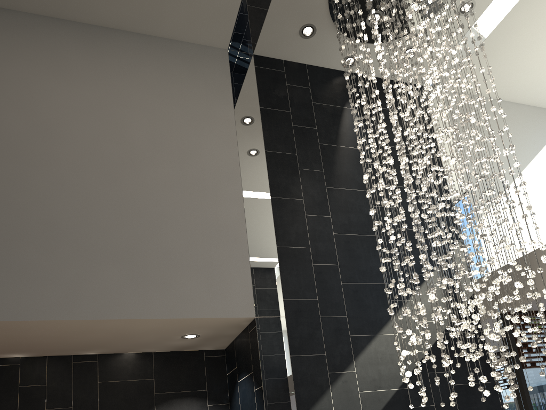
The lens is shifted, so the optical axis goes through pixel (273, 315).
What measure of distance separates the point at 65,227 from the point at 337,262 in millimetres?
2593

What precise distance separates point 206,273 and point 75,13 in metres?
2.93

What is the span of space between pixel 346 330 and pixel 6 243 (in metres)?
3.12

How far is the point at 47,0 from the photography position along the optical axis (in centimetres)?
439

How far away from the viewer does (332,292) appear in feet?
15.2

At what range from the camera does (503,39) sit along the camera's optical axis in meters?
5.45

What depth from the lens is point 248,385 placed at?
4528 millimetres

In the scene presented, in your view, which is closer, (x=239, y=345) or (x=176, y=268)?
(x=176, y=268)

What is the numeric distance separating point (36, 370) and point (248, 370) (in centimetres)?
222

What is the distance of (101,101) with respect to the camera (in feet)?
14.6

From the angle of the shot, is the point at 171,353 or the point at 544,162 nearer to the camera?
the point at 171,353

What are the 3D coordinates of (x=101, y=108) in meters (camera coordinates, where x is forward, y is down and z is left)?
(4.43, -2.00, 1.65)

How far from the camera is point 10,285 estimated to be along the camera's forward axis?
146 inches

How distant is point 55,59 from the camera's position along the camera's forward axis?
14.5 feet

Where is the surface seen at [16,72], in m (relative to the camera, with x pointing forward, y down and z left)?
(4.27, -2.25, 2.38)

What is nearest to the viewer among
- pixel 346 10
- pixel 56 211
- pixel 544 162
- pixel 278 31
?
pixel 56 211

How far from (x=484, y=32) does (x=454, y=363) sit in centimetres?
385

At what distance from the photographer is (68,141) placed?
422 cm

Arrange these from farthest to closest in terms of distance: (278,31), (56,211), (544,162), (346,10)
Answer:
(544,162)
(278,31)
(346,10)
(56,211)

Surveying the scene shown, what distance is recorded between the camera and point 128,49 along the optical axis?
15.5 ft

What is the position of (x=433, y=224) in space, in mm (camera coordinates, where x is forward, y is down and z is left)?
(4350, -861, -1521)

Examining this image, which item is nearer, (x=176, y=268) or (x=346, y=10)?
(x=176, y=268)

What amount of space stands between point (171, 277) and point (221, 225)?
74cm
